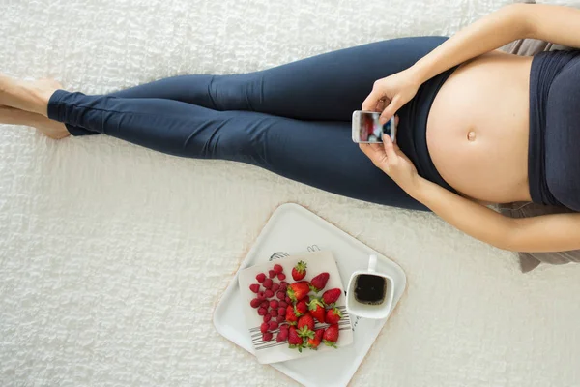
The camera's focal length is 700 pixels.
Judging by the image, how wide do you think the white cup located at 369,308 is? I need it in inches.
approximately 4.2 inches
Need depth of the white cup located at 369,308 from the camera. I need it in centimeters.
approximately 162.1 centimeters
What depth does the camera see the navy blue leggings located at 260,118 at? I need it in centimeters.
approximately 156.9 centimeters
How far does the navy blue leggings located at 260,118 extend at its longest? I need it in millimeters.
approximately 882 millimeters
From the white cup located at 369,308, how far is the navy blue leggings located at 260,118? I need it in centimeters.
approximately 50.3 centimeters
